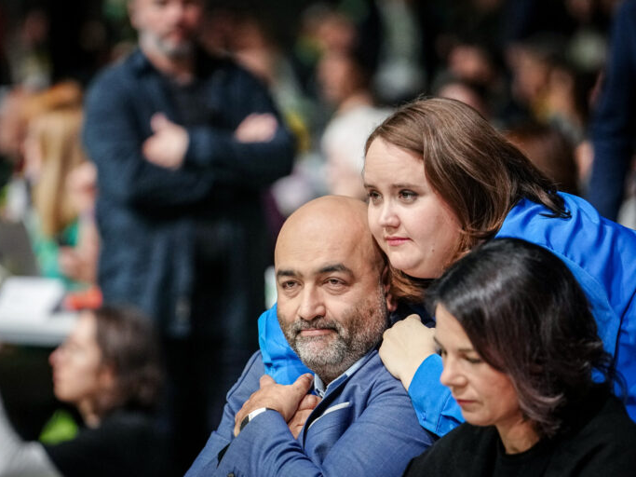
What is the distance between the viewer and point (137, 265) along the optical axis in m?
8.23

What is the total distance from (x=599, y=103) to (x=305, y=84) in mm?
11472

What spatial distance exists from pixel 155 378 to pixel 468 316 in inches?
186

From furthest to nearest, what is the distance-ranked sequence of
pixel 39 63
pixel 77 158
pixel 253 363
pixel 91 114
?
pixel 39 63
pixel 77 158
pixel 91 114
pixel 253 363

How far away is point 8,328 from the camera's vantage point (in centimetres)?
882

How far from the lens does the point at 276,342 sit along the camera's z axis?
471cm

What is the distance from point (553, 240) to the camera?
12.7ft

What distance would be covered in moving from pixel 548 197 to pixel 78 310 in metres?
5.02

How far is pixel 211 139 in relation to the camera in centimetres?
804

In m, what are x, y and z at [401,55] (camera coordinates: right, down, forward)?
(0.72, -1.58, 17.64)

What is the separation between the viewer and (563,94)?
11.5 m

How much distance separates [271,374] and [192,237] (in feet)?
11.3

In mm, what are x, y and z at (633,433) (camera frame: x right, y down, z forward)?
(505, 312, 3272)

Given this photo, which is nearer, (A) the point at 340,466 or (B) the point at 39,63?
(A) the point at 340,466

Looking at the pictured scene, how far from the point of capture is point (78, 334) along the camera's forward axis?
8074 millimetres

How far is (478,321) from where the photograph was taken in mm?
3327

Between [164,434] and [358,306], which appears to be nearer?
[358,306]

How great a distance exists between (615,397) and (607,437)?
0.67 ft

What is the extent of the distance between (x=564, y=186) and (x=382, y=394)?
3.10m

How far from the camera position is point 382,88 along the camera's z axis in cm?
1771

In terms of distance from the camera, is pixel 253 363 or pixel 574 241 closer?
pixel 574 241

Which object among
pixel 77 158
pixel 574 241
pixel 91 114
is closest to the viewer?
pixel 574 241

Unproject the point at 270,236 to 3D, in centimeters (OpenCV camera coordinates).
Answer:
(-21, -1, 917)
